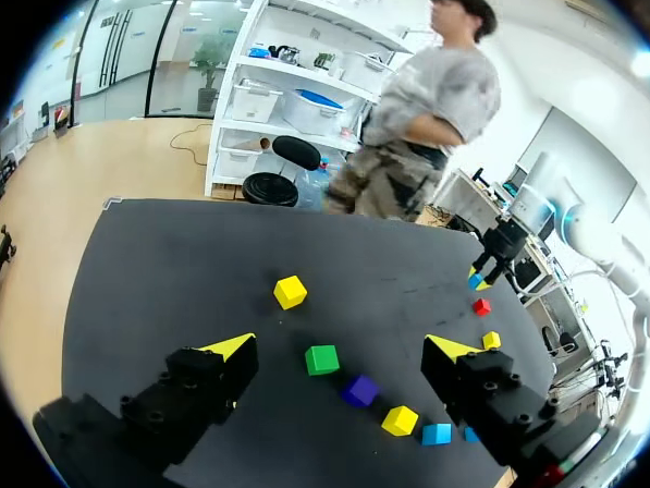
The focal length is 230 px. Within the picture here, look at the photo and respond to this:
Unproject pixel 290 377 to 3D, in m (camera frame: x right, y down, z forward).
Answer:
(-0.043, 0.156, 0.235)

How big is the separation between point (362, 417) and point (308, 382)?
8.3 cm

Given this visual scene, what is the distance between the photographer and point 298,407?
0.21 meters

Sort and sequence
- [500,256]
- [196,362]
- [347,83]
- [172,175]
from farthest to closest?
[172,175] → [347,83] → [500,256] → [196,362]

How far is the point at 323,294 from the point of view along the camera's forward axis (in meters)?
0.34

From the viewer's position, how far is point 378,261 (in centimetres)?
44.8

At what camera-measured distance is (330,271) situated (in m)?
0.38

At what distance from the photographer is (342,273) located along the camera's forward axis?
387 mm

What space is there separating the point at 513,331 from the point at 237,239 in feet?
2.44

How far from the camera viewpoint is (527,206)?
0.34 metres

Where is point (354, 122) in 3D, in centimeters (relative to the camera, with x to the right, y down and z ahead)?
(24.5, -108.1, 182.3)

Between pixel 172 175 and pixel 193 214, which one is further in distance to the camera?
pixel 172 175

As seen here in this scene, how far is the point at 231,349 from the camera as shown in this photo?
3.27 inches

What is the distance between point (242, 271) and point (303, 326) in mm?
116

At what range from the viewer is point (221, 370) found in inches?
2.69

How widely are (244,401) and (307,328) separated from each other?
0.427 feet

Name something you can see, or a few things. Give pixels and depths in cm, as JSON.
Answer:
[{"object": "green cube", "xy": [321, 360], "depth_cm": 23.8}]
